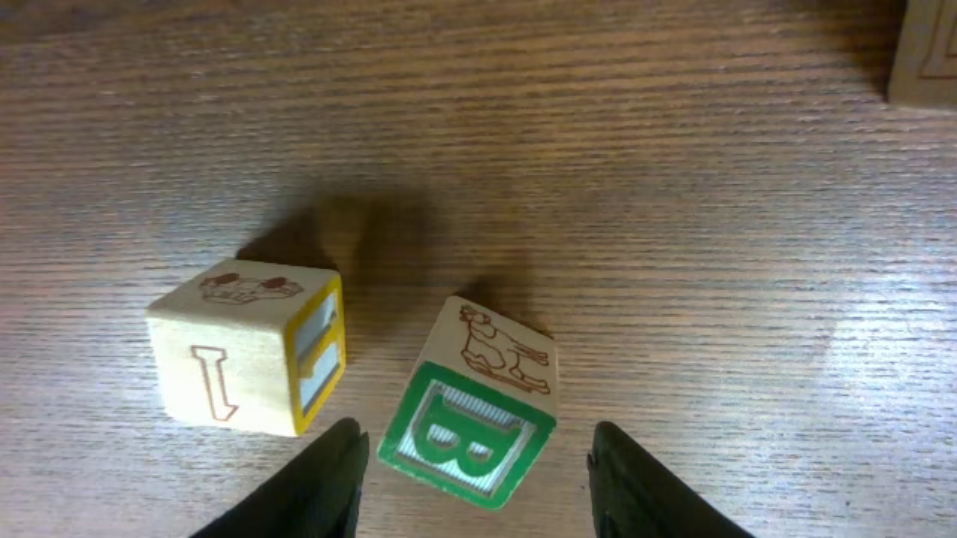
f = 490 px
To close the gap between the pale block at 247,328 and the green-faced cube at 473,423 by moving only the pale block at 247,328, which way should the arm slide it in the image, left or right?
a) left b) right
b
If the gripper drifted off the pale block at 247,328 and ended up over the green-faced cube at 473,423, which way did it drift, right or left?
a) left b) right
b
